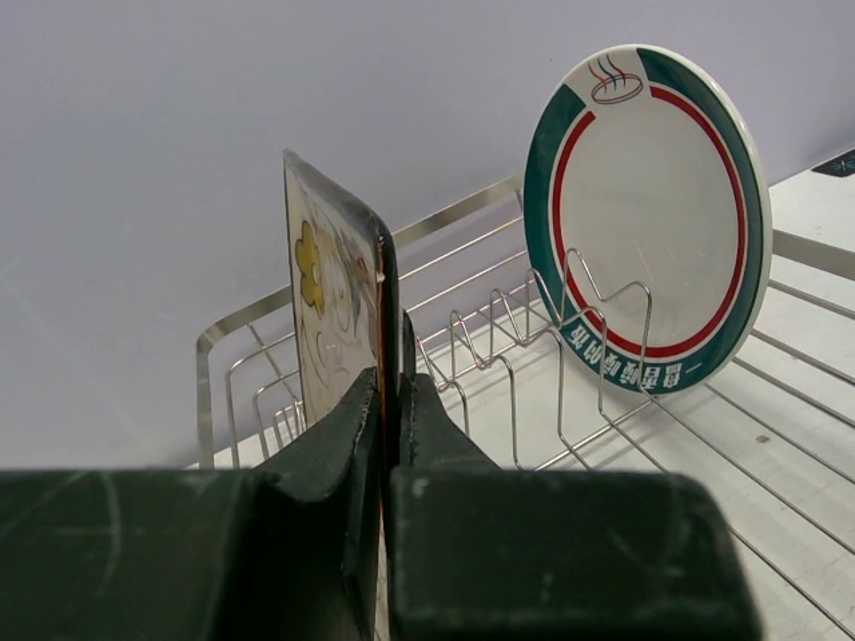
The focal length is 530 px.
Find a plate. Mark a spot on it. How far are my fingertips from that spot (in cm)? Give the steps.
Where the fingertips would meet: at (398, 384), depth ≈ 14.9 cm
Plate: at (645, 180), depth ≈ 30.1 cm
Ahead = object depth − fingertip depth = 30.1 − 14.9 = 15.2 cm
Right of the fingertips ≈ 13.7 cm
Down from the fingertips ≈ -10.0 cm
Distance = √(ahead² + right² + down²) = √(15.2² + 13.7² + (-10.0)²) = 22.8 cm
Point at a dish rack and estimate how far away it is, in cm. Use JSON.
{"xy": [764, 433], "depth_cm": 29.8}
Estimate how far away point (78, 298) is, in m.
0.367
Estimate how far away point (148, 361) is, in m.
0.405
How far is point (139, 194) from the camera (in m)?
0.351
